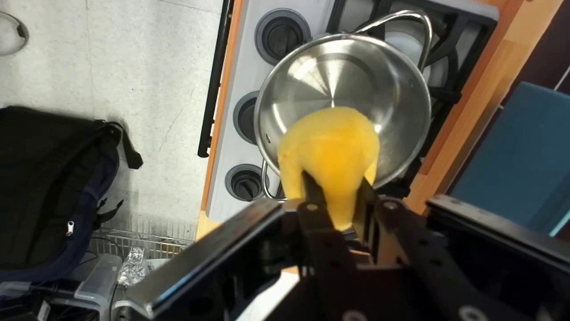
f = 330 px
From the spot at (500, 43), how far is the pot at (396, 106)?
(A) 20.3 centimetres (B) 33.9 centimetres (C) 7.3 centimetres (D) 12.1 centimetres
(D) 12.1 centimetres

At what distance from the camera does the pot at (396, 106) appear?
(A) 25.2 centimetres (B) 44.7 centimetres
(A) 25.2 centimetres

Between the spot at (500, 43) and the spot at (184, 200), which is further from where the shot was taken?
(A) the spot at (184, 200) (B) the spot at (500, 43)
(A) the spot at (184, 200)

